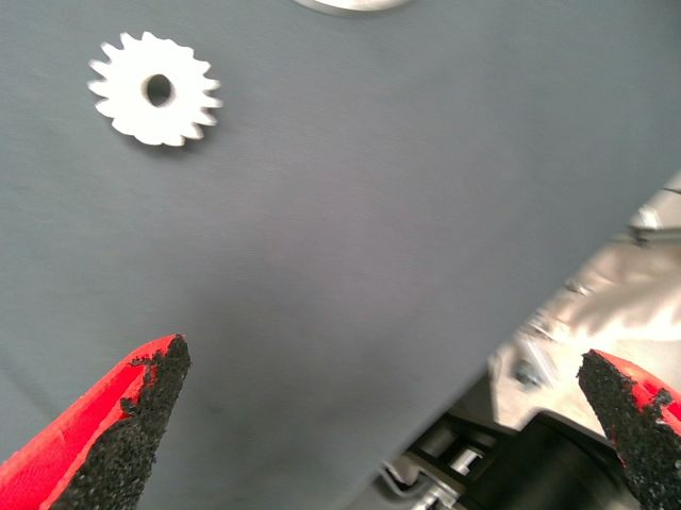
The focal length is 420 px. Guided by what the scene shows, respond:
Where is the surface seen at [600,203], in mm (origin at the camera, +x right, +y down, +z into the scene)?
(176, -39, 285)

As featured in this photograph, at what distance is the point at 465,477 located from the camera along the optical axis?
1.685 ft

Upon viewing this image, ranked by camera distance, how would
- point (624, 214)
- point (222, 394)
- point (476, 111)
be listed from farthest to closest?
point (624, 214), point (476, 111), point (222, 394)

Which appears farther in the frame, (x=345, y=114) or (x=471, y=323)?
(x=471, y=323)

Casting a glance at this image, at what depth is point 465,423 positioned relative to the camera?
2.298ft

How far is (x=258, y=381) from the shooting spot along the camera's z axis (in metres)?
0.199

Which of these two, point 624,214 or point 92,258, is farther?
point 624,214

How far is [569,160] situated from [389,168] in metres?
0.136

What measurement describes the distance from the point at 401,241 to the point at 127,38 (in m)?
0.154

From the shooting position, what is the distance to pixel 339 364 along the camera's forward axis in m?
0.215

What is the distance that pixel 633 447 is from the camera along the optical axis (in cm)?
7.9

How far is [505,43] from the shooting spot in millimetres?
254

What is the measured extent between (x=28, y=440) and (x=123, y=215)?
9.9 centimetres

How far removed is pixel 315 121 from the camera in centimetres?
20.8

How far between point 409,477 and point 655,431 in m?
0.821

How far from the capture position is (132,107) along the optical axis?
15.6 centimetres

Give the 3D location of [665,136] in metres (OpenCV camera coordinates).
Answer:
(0.241, -0.093, 0.310)

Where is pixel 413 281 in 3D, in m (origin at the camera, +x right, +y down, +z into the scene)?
(0.037, 0.012, 0.231)

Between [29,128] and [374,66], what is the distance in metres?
0.160

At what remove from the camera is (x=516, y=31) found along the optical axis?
0.257m

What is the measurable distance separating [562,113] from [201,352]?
10.42 inches

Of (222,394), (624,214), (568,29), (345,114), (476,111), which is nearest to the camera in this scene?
(222,394)

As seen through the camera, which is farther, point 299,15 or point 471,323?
point 471,323
